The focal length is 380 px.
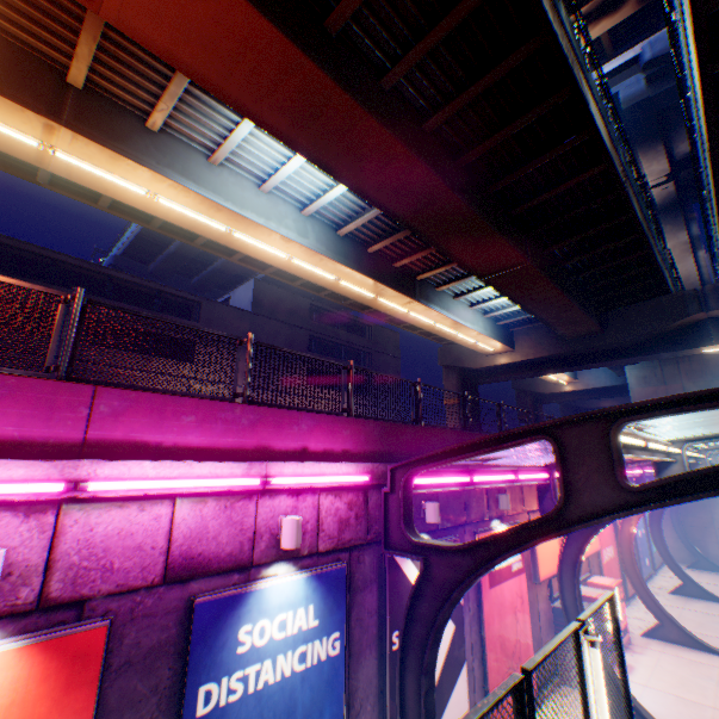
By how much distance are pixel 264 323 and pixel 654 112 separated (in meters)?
31.9

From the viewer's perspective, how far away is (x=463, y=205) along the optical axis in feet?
38.0

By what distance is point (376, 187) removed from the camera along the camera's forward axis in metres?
10.9

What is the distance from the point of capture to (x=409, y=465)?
663cm

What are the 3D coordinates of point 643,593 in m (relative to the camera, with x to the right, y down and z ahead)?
(11.06, 9.08, 14.90)

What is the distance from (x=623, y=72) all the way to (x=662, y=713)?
33.8 m

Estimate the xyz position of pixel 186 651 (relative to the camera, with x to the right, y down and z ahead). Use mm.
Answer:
(-2100, 3548, 4736)

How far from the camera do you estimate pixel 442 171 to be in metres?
10.8

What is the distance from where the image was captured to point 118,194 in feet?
37.2

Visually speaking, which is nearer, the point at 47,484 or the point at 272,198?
the point at 47,484

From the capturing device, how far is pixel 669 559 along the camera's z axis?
19775 mm

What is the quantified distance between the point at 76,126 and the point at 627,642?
23.6 meters

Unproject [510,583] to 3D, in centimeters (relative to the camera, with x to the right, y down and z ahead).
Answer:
(417, 614, 1054)

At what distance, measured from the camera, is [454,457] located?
597 centimetres

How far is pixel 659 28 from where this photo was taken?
70.7ft

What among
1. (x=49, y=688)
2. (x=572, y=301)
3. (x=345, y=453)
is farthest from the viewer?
(x=572, y=301)

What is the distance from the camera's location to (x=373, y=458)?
7809 mm

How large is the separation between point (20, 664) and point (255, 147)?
12.2m

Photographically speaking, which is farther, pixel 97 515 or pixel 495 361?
pixel 495 361

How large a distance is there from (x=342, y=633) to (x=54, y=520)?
464cm

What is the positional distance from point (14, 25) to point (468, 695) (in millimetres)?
17825

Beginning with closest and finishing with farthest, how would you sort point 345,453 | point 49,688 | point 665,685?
point 49,688, point 345,453, point 665,685

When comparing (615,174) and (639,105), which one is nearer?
(615,174)
